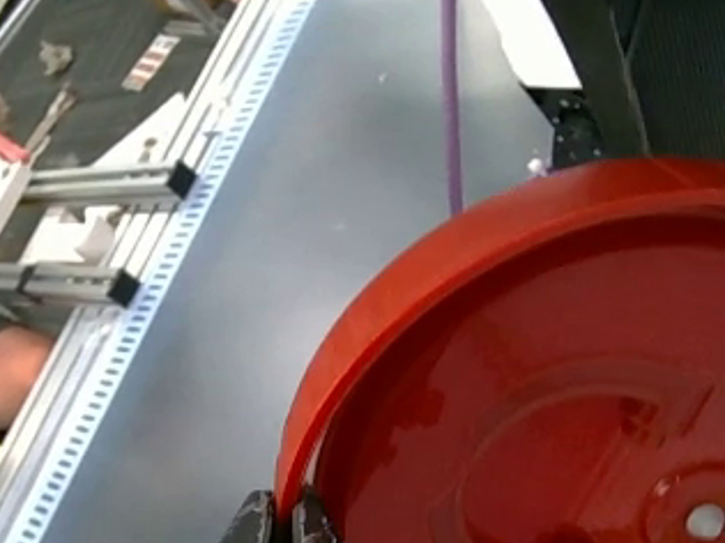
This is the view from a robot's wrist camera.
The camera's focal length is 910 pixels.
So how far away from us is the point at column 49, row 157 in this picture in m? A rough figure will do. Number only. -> 2.92
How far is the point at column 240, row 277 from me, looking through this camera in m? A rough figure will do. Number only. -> 0.75
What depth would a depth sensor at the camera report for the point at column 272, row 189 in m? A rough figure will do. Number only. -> 0.79
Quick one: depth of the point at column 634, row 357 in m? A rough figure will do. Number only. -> 0.15
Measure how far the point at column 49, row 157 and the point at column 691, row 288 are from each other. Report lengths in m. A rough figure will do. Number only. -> 2.99
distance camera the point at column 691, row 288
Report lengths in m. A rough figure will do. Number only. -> 0.15
